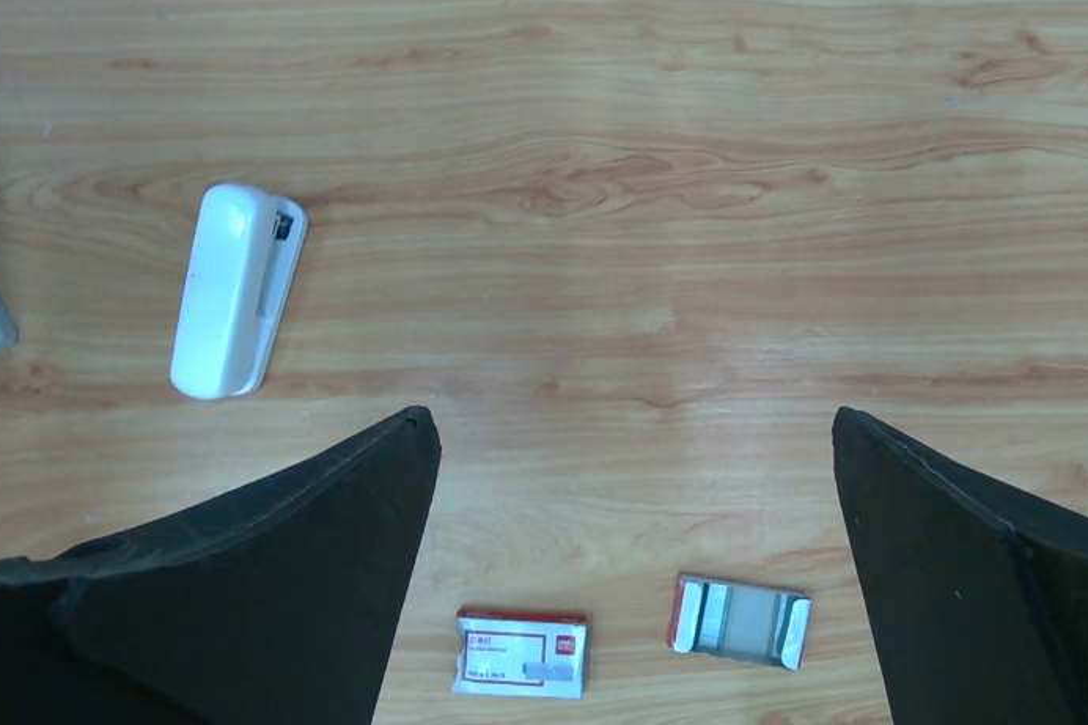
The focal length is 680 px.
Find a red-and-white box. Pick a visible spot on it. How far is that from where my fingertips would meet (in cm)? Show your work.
Where the fingertips would meet: pixel (609, 425), depth ≈ 14.9 cm
Red-and-white box: pixel (524, 647), depth ≈ 34.8 cm
Forward = object depth − fingertip depth = 34.8 − 14.9 = 19.9 cm
Right of the fingertips ≈ -5.2 cm
Down from the fingertips ≈ 13.9 cm
Distance = √(forward² + right² + down²) = √(19.9² + (-5.2)² + 13.9²) = 24.8 cm
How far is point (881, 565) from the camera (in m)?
0.118
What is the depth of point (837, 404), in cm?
36.4
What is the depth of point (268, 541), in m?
0.082
